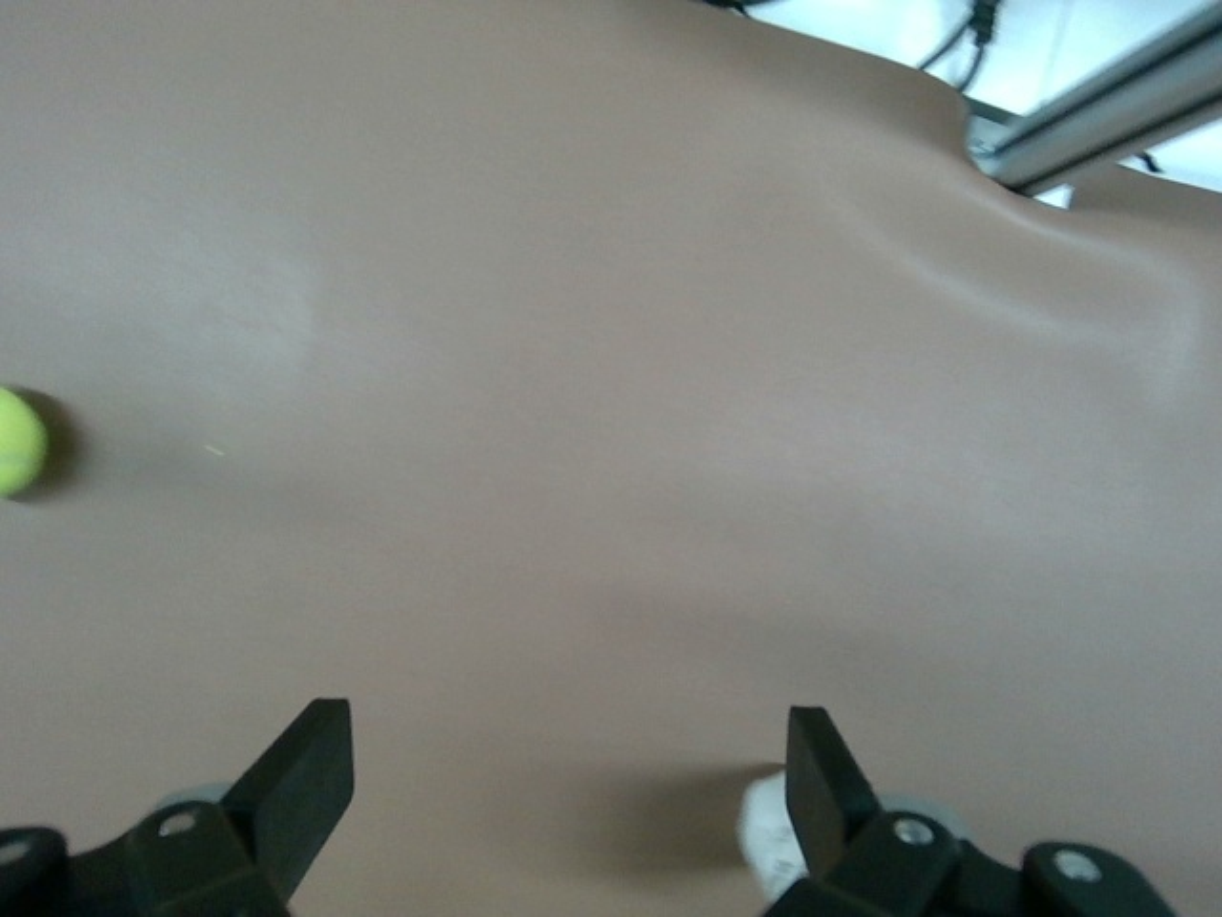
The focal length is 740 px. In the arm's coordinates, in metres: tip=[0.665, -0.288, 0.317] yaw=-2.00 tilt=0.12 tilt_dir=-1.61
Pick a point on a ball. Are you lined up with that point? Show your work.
Ball: pixel (16, 440)
Where the gripper would land: (546, 543)
Gap right in the picture ≈ -0.293 m
Gap up in the picture ≈ 0.071 m
Picture right, in the arm's axes = (cos(yaw), sin(yaw)) = (cos(-2.00), sin(-2.00)) = (-0.416, -0.909)
Picture up, in the arm's axes = (-sin(yaw), cos(yaw)) = (0.909, -0.416)
Move = gap right × picture right + gap up × picture up = -0.293 × (-0.416, -0.909) + 0.071 × (0.909, -0.416) = (0.186, 0.237) m
Goal = tip + move = (0.665, -0.288) + (0.186, 0.237) = (0.851, -0.051) m
Length of the move = √(0.186² + 0.237²) = 0.301 m
Lined up (within 0.02 m)? 0.301 ≥ 0.02, so no
